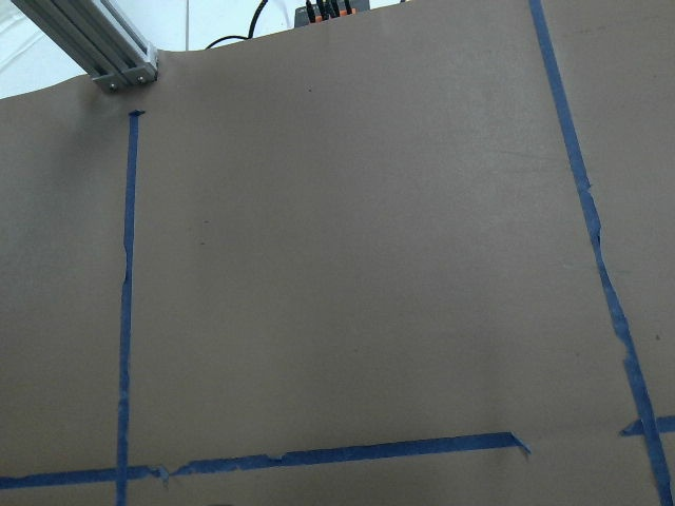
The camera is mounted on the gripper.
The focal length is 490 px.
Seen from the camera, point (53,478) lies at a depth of 40.6 centimeters.
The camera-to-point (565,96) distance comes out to 41.1 centimeters.
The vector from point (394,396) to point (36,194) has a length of 41.2 centimeters.
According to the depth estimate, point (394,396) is 36.9 centimeters from the camera.
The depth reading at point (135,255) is 45.3 centimeters.
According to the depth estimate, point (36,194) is 50.0 centimeters from the camera.
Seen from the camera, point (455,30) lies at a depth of 45.2 centimeters.
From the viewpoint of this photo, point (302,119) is 45.9 centimeters away.
